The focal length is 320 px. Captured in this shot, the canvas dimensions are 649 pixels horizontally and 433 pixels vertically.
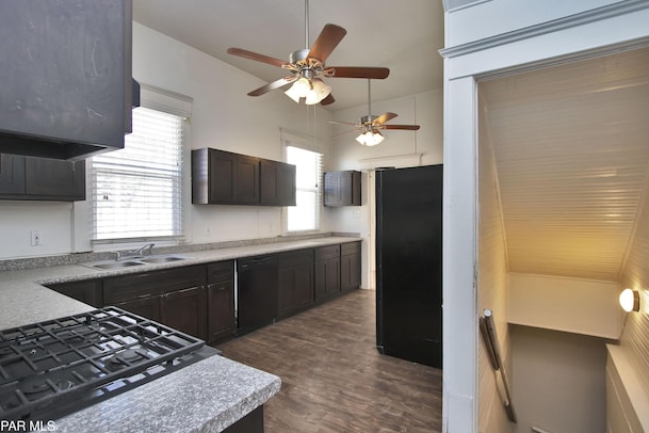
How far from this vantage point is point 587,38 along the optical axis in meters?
1.63

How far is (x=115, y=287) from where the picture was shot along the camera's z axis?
8.41ft

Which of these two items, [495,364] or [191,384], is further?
[495,364]

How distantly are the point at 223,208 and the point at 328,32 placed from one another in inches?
107

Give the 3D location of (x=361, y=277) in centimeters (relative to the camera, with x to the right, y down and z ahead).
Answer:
(69, 115, 605)

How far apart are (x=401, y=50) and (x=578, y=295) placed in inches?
132

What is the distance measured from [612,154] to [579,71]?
2.34 feet

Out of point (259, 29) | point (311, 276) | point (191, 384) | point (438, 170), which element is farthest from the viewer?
point (311, 276)

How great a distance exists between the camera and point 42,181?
8.21 feet

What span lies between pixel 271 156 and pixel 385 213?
2.46 m

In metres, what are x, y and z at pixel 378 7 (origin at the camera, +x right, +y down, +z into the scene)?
(0.53, -2.03, 3.19)

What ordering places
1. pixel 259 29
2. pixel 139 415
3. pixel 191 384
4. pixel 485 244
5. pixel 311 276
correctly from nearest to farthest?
pixel 139 415 < pixel 191 384 < pixel 485 244 < pixel 259 29 < pixel 311 276

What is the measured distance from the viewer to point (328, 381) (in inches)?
107

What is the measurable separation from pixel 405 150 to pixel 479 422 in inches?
171

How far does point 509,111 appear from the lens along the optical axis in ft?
7.30

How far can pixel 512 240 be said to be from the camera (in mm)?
3247

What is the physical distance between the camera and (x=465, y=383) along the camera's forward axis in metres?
1.94

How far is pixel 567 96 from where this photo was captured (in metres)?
2.03

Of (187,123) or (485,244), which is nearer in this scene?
(485,244)

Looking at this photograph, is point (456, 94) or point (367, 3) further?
point (367, 3)

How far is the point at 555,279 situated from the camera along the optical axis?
3.43 metres

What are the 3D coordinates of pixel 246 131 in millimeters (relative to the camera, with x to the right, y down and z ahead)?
(-1106, -1202, 4603)

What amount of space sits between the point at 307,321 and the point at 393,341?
4.44 ft
